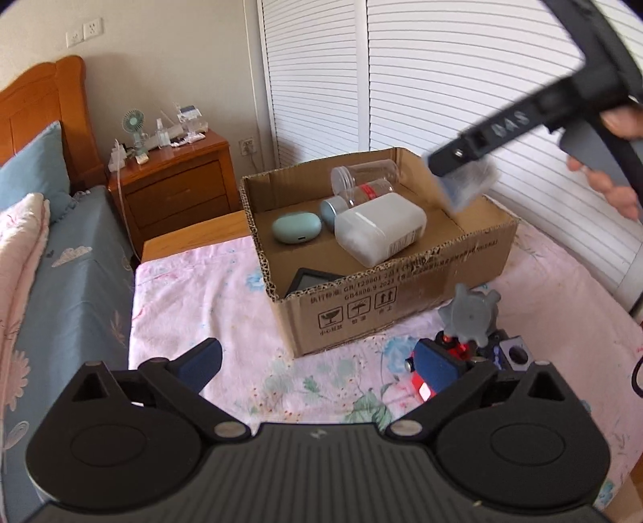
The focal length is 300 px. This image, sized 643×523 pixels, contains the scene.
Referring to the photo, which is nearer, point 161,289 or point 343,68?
point 161,289

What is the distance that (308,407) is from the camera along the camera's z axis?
219 millimetres

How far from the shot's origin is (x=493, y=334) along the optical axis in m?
0.203

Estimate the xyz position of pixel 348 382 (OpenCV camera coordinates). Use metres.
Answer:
(0.025, 0.093, 0.234)

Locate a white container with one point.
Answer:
[380,227]

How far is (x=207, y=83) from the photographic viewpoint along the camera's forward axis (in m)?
1.139

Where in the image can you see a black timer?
(310, 282)

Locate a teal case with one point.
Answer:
[296, 228]

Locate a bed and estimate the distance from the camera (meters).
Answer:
(60, 282), 0.495 meters

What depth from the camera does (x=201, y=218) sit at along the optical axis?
1117mm

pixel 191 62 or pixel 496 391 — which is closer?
pixel 496 391

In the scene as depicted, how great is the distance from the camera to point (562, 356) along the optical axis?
21.6 cm

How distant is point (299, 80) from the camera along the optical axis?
1.014 m

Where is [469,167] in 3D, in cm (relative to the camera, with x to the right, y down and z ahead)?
(11.4, -7.8, 19.7)

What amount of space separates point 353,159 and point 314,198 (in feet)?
0.273

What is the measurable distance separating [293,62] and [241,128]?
49.0cm

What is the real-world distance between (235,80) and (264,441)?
60.75 inches

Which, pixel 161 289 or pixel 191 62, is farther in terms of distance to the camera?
pixel 191 62

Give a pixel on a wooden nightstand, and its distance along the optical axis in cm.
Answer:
[177,177], 96.1 cm

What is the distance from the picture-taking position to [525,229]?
0.363 m

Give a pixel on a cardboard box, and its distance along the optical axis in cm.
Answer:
(402,282), 23.5 cm

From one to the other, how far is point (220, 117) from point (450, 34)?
45.88 inches

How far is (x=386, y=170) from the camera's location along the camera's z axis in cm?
41.1
